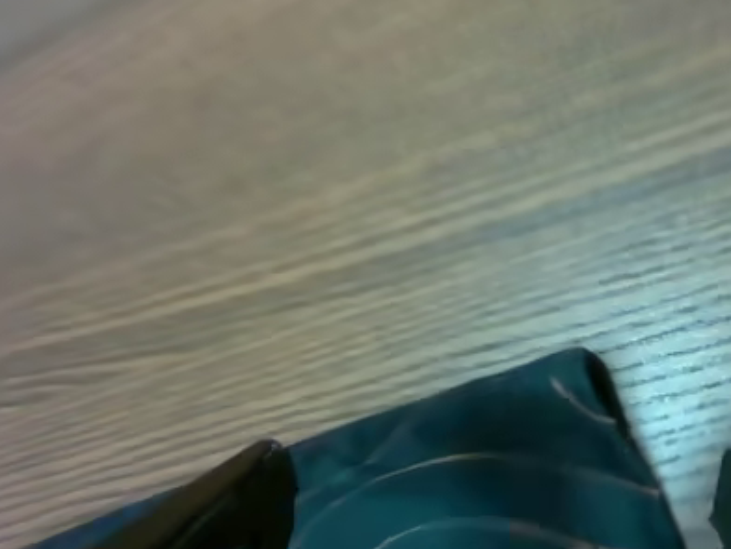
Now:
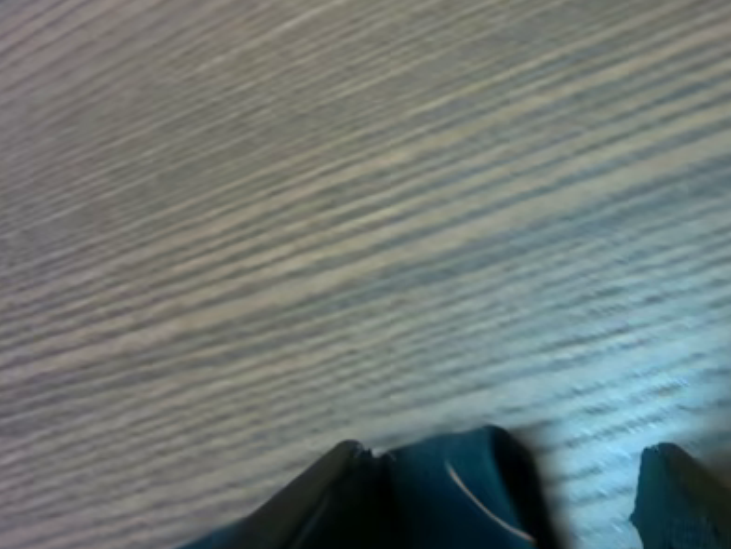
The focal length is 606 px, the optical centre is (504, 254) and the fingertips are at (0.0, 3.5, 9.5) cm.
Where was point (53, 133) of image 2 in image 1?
[187, 115]
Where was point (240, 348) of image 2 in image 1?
[368, 284]
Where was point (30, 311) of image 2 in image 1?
[189, 258]
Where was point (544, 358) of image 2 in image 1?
[600, 288]
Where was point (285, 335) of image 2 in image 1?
[402, 274]
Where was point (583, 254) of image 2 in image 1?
[630, 213]
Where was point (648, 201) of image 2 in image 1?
[675, 177]
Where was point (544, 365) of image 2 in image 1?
[601, 294]
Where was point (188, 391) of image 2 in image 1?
[327, 315]
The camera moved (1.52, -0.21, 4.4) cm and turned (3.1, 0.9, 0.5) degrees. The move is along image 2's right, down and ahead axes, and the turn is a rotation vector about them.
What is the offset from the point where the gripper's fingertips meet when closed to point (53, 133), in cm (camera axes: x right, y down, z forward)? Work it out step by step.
Same point in image 1: (187, 115)
Lens distortion: small
With the camera's turn undone = (187, 115) rotated by (-3.1, -0.9, -0.5) degrees = (177, 151)
Shift in x = 177 - 53 = 124 px
Pixels from centre = 177 - 504 = -327 px
Depth = (focal length * move right - pixels from centre * move ahead) / shift = (606 * 1.52 - (-327) * 4.4) / 124 = (921.12 - (-1438.8)) / 124 = 2359.92 / 124 = 19.0 cm
Right of the camera ≈ -14.4 cm
Down from the camera ≈ -3.9 cm
Offset = (right, down, depth) - fingertips = (-14.4, -3.9, 19.0) - (0.0, 3.5, 9.5) = (-14.4, -7.4, 9.5) cm
If I closed now, would that point be between the fingertips? no
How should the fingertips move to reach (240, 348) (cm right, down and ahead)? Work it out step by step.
Same point in image 1: (368, 284)
Lens distortion: small
With the camera's turn undone = (368, 284) rotated by (-3.1, -0.9, -0.5) degrees = (358, 318)
Shift in x = 358 - 240 = 118 px
Pixels from centre = 358 - 504 = -146 px
Depth = (focal length * move right - pixels from centre * move ahead) / shift = (606 * 1.52 - (-146) * 4.4) / 118 = (921.12 - (-642.4)) / 118 = 1563.52 / 118 = 13.3 cm
Right of the camera = (x - centre x) * depth / focal length = (240 - 504) * 13.3 / 606 = -5.8 cm
Down from the camera = (y - centre y) * depth / focal length = (348 - 254) * 13.3 / 606 = 2.1 cm
Offset = (right, down, depth) - fingertips = (-5.8, 2.1, 13.3) - (0.0, 3.5, 9.5) = (-5.8, -1.4, 3.8) cm
If I closed now, would that point be between the fingertips? no
